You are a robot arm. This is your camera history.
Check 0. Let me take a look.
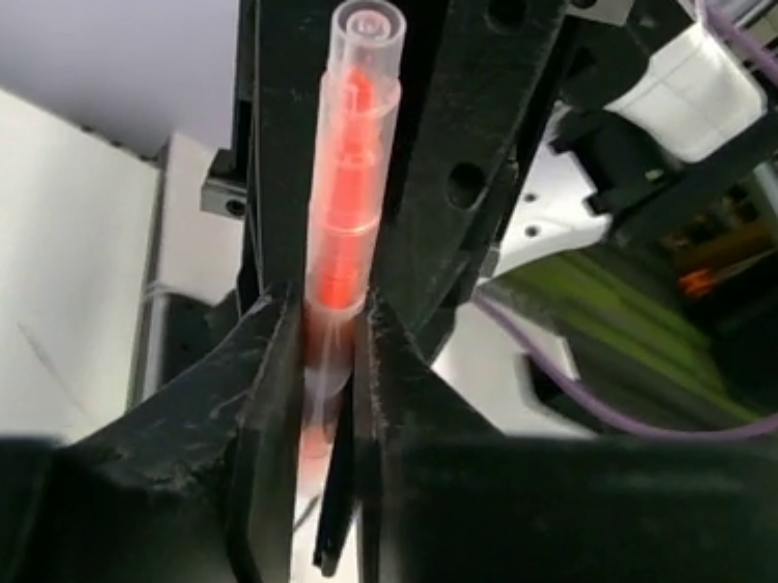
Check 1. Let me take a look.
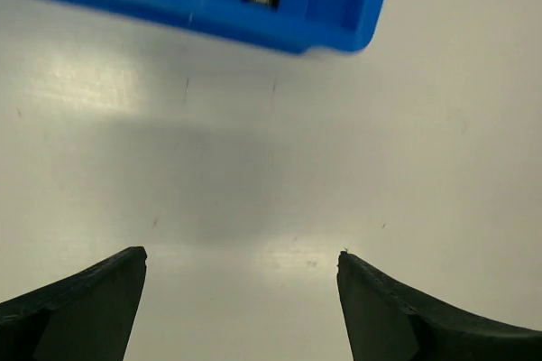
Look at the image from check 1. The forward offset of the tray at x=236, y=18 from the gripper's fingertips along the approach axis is 10.1 cm.
